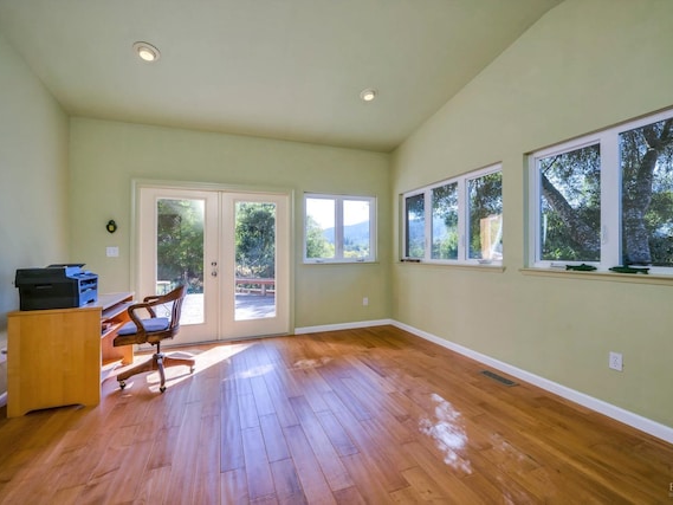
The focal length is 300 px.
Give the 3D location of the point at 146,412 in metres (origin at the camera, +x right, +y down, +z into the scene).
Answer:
(-1.42, 1.19, 2.21)

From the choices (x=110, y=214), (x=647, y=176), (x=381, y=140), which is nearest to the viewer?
(x=647, y=176)

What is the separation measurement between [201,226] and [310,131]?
1875mm

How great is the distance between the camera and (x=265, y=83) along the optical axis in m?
3.06

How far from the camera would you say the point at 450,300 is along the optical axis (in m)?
3.62

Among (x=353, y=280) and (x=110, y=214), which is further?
(x=353, y=280)

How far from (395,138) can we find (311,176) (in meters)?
1.34

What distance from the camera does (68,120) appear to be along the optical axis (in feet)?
10.7

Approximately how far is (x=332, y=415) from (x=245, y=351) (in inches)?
66.9

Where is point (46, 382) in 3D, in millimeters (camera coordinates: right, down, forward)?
(-2151, 965, 2187)

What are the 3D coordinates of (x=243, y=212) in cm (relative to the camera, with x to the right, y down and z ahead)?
(-125, -53, 396)

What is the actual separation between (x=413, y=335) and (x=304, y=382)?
2.00m

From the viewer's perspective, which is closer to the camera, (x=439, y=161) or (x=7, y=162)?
(x=7, y=162)

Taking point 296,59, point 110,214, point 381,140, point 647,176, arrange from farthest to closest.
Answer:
point 381,140 > point 110,214 > point 296,59 > point 647,176

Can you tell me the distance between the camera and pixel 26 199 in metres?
2.52

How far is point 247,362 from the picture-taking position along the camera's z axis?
3.18 m

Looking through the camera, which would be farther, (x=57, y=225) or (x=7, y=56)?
(x=57, y=225)

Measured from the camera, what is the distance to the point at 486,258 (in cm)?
326

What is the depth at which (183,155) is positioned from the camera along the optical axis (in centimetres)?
368

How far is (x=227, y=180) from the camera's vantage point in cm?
385

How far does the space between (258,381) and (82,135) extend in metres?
3.35

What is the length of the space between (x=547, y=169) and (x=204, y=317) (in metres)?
4.07

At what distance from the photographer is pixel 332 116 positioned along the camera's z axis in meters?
3.69
